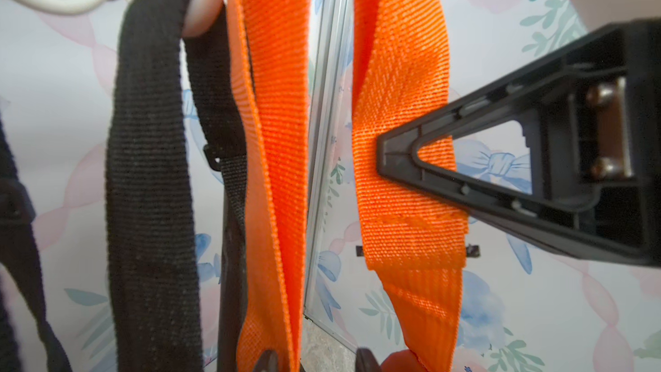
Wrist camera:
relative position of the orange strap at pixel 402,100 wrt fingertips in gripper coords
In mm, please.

31 mm right, 65 mm up, 50 mm forward.

